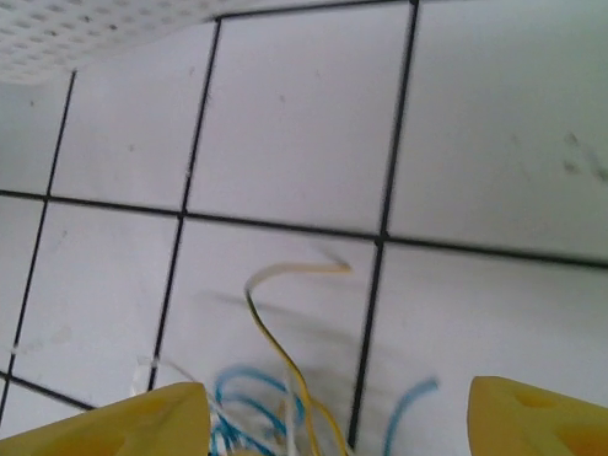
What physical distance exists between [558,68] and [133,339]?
21.4 centimetres

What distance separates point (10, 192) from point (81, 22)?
13.1 centimetres

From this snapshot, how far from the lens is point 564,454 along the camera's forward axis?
0.062 meters

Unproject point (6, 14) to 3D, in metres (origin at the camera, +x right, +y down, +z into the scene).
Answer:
(-0.116, -0.084, 0.193)

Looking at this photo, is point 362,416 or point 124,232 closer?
point 362,416

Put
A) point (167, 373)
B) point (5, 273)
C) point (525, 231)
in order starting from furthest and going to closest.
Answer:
point (5, 273) > point (167, 373) > point (525, 231)

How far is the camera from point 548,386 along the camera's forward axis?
0.154m

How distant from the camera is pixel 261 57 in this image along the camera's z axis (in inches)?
8.89

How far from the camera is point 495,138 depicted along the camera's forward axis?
173mm

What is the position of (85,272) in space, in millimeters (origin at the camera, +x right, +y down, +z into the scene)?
(-113, 23, 256)

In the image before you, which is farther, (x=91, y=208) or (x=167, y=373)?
(x=91, y=208)

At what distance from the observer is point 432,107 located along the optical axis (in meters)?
0.185

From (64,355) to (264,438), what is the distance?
0.124 meters

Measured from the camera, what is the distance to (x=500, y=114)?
0.173 meters

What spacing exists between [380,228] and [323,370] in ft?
0.196

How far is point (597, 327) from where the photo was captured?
0.150 m

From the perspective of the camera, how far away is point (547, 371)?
0.154m

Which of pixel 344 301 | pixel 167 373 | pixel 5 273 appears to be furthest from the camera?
pixel 5 273

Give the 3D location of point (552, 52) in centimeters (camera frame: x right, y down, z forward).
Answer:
(8.9, -6.3, 16.8)

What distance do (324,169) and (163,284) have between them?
95 mm

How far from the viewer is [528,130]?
168mm

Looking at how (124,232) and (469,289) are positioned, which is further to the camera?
(124,232)

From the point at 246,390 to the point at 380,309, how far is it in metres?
0.068
